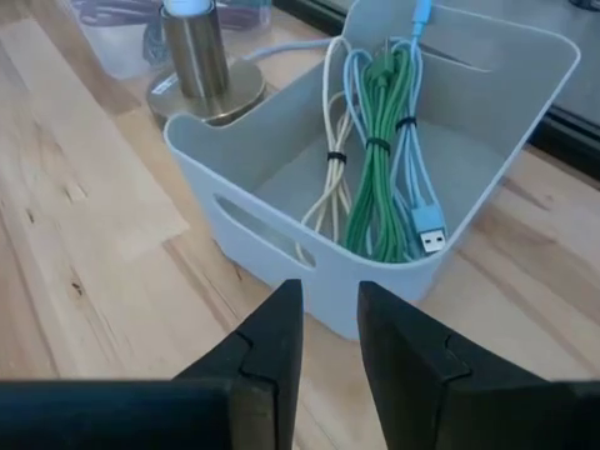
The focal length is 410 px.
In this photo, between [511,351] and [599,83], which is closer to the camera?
[511,351]

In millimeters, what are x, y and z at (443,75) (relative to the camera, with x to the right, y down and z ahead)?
(97, -101, 278)

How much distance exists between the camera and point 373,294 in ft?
0.317

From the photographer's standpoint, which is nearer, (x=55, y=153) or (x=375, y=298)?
(x=375, y=298)

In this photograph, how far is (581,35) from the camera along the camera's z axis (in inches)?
79.78

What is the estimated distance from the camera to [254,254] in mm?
205

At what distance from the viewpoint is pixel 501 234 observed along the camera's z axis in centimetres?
24.3

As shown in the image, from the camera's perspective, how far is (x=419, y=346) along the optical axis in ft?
0.230

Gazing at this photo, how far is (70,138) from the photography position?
320 millimetres

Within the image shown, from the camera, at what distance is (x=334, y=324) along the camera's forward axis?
7.90 inches

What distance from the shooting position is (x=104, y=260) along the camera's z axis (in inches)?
9.51

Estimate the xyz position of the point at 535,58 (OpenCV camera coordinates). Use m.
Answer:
(0.134, -0.095, 0.235)

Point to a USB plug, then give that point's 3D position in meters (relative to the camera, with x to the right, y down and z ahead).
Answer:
[431, 238], at (0.068, 0.007, 0.214)

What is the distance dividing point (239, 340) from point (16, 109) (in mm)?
384

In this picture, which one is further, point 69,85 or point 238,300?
point 69,85

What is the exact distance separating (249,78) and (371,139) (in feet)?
0.475

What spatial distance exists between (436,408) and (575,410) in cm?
2.8

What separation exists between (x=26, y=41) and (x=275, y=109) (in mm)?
353

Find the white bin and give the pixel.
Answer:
[266, 225]
